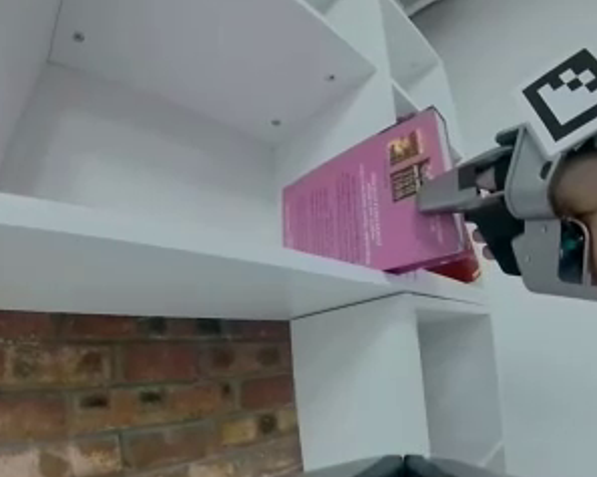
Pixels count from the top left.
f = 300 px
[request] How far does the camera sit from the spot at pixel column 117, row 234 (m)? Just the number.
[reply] 0.161
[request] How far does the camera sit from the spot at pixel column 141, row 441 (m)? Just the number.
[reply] 0.355
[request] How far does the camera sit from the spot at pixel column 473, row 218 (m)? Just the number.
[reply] 0.222
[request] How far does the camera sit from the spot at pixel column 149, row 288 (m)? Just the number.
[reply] 0.260
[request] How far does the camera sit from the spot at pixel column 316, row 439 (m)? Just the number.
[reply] 0.375
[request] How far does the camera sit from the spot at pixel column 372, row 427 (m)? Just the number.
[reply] 0.303
